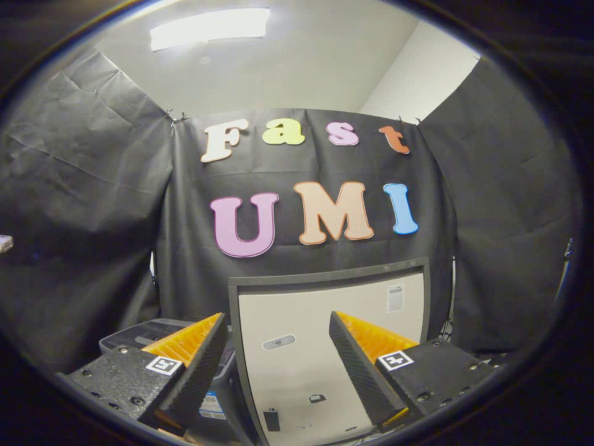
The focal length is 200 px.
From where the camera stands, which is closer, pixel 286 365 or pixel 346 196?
pixel 286 365

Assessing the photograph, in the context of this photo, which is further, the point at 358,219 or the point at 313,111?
the point at 313,111

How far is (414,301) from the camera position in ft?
0.914

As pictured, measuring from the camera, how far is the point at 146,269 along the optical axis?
678mm

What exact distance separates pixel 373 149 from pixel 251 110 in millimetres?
738

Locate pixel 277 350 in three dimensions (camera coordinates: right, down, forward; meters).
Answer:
(-0.026, 0.228, 0.256)

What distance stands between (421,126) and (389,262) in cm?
111.5

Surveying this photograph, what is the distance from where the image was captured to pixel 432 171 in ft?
3.026

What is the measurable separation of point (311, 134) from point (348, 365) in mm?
1062

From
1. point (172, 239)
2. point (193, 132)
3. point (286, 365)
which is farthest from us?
point (193, 132)

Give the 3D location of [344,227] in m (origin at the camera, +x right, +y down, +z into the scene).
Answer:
(0.193, 0.018, 0.812)

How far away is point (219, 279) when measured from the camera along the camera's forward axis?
0.736 metres

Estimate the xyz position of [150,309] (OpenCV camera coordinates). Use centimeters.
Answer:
(-61.3, 41.6, 61.6)

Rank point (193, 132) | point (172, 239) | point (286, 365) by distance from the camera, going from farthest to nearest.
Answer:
point (193, 132), point (172, 239), point (286, 365)

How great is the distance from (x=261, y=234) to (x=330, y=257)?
290 mm

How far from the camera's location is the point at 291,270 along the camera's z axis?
2.476ft

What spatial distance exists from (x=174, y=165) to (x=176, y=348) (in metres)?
1.052

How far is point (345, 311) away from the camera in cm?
27.7

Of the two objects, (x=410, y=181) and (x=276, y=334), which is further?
(x=410, y=181)

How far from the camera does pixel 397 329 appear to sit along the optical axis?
264 millimetres

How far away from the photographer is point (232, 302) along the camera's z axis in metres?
0.282

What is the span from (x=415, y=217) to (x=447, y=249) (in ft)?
0.861

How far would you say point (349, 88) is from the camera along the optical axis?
80.94 inches
